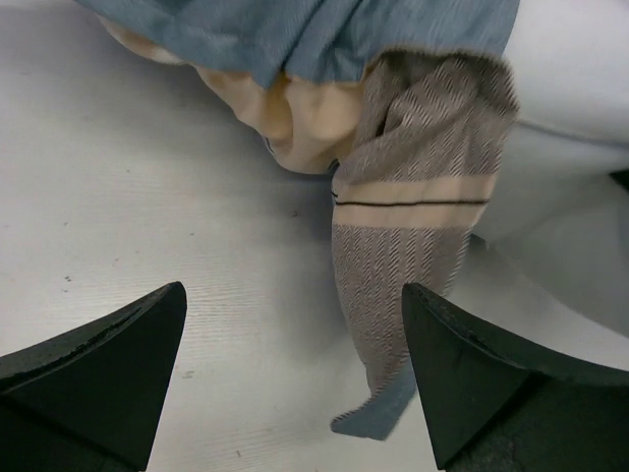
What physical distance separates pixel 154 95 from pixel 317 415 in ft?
1.188

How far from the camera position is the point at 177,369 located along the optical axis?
347 millimetres

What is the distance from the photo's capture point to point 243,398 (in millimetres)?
354

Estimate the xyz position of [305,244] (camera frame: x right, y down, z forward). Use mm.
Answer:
(-9, 9, 414)

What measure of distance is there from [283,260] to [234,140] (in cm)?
14.0

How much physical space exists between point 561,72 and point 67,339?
0.239 metres

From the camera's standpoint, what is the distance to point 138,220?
0.376 meters

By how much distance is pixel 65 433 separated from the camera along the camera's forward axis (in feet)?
0.246

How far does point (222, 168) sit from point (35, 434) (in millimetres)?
366

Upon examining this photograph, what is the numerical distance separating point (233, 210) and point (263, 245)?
0.047 metres

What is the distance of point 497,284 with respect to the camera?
18.28 inches

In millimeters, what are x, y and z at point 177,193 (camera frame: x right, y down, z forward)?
(-135, -42, 394)

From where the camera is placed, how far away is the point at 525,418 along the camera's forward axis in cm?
6.6

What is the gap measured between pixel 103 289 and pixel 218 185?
0.477ft

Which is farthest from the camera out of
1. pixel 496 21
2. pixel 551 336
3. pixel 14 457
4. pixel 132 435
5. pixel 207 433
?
pixel 551 336

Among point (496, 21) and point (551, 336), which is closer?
point (496, 21)

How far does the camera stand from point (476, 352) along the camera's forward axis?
0.085 m

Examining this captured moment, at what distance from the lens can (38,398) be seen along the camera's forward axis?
6.7 centimetres

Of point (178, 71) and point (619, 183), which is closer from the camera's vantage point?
point (619, 183)

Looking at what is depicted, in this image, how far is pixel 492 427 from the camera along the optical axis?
0.257ft

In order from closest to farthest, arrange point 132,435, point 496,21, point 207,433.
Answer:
1. point 132,435
2. point 496,21
3. point 207,433

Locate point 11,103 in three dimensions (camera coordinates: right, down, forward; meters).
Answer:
(-0.290, -0.127, 0.377)
